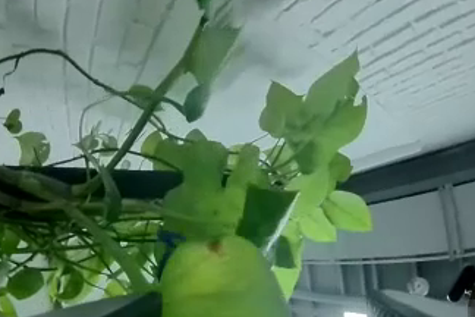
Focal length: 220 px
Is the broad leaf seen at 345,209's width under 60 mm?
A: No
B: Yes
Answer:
A
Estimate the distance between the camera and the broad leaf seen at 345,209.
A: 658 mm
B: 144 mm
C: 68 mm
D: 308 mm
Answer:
A
